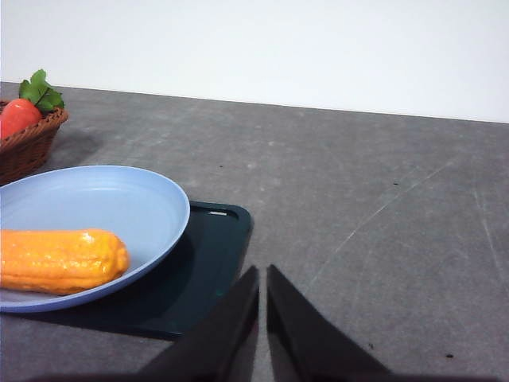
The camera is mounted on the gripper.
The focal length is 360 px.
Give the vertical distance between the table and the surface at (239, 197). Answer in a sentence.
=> It's 0 millimetres up.
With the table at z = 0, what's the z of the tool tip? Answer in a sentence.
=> The tips are 131 millimetres up.
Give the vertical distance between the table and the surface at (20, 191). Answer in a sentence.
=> It's 25 millimetres up.
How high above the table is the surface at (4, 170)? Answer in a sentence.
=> Its height is 28 millimetres.
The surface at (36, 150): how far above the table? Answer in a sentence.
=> Its height is 31 millimetres.
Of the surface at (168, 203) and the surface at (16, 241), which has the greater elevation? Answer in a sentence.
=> It's the surface at (16, 241).
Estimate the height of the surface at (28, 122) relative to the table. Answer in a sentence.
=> It's 62 millimetres up.
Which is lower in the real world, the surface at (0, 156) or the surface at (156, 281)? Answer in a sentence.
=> It's the surface at (156, 281).
